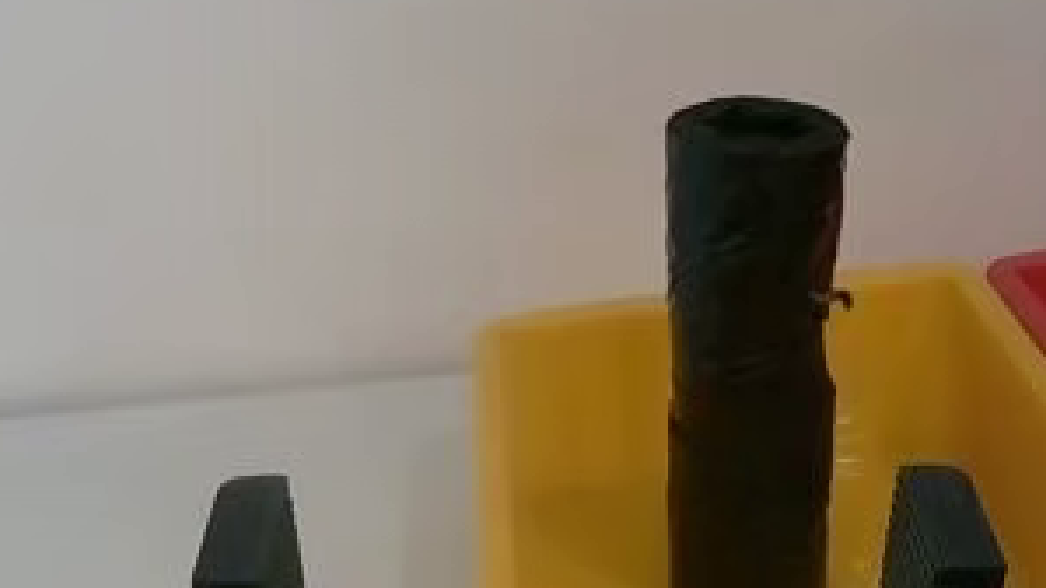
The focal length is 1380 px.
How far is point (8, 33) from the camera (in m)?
0.49
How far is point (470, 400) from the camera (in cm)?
56.0
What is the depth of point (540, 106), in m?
0.52
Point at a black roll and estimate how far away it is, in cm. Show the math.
Location: (753, 166)
Opposite edges: (673, 365), (823, 365)
Size in the image = 823 - 673 = 150 px
Actual size ≈ 4.1 cm
Depth = focal length * actual size / size in the image = 1380 * 4.1 / 150 = 37.7 cm
